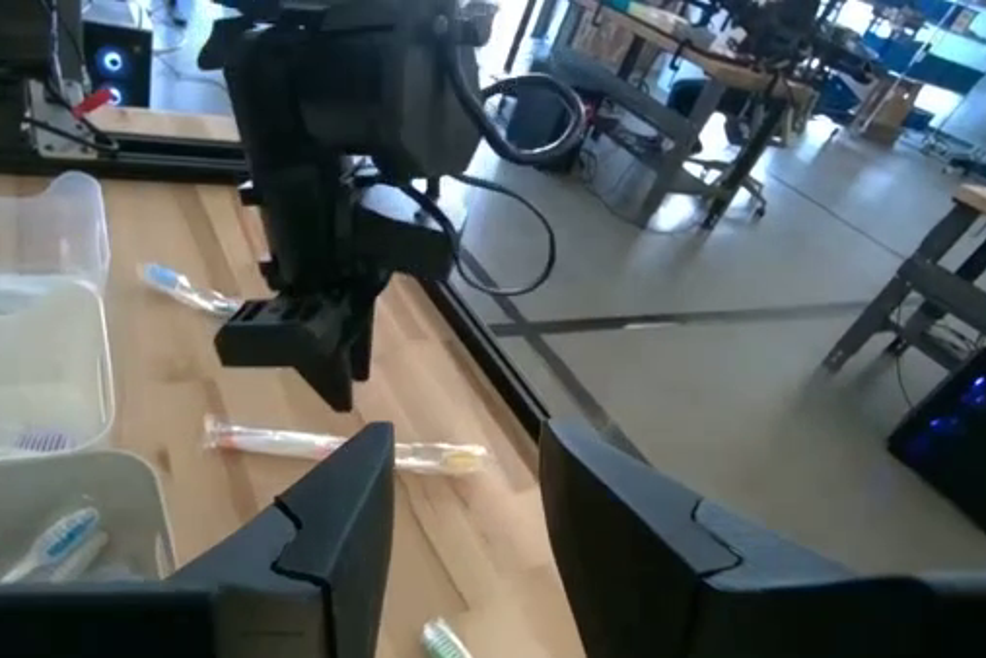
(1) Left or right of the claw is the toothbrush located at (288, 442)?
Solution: left
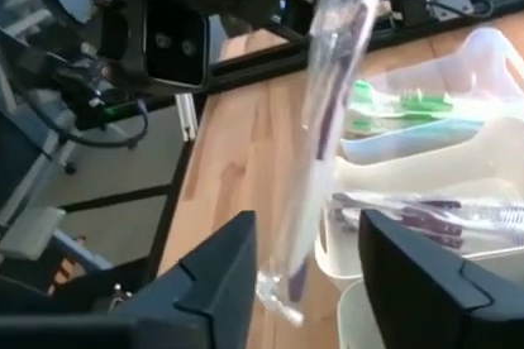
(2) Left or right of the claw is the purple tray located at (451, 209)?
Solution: right
